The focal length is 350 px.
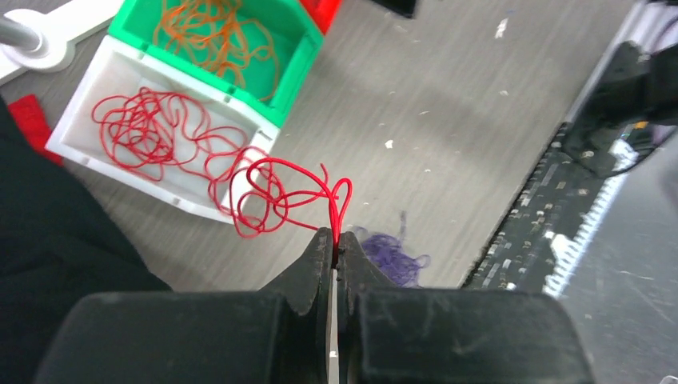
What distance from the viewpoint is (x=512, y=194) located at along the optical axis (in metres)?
0.49

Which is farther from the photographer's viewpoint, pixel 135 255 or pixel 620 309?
pixel 620 309

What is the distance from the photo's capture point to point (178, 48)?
1.260 ft

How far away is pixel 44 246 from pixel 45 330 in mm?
92

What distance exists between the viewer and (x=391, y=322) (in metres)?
0.03

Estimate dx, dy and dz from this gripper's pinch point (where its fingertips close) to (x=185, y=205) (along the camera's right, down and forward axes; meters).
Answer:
(-0.146, -0.007, 0.186)

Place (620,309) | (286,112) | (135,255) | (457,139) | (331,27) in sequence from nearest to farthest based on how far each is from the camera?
(135,255), (286,112), (331,27), (457,139), (620,309)

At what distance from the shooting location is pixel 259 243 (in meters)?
0.42

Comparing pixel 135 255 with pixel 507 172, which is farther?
pixel 507 172

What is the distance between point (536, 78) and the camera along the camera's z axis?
1.615ft

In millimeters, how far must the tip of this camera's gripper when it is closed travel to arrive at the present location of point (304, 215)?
287

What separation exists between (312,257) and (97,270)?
0.989 feet

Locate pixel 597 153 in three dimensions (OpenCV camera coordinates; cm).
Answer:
(37.7, -6.0, 49.8)

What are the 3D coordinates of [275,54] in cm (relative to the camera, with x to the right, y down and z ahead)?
(-7.7, -17.0, 42.1)

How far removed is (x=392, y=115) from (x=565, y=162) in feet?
0.88

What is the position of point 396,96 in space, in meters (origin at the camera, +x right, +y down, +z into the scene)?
(0.077, -0.129, 0.455)

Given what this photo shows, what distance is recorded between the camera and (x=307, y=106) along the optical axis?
1.424 ft

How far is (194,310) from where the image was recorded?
34 millimetres

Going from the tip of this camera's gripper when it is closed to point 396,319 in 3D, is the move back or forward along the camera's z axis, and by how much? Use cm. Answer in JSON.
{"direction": "back", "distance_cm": 11.6}

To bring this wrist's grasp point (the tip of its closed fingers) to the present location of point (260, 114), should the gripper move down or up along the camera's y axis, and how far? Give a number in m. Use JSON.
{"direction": "up", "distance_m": 0.102}

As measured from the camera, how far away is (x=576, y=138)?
493 mm

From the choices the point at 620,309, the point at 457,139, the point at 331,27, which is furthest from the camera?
the point at 620,309

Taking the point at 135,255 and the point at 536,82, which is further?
the point at 536,82

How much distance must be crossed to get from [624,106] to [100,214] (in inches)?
25.77

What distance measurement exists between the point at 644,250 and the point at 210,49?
67.7 centimetres

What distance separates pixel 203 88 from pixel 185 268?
0.691 ft

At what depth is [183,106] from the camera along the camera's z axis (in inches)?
15.53
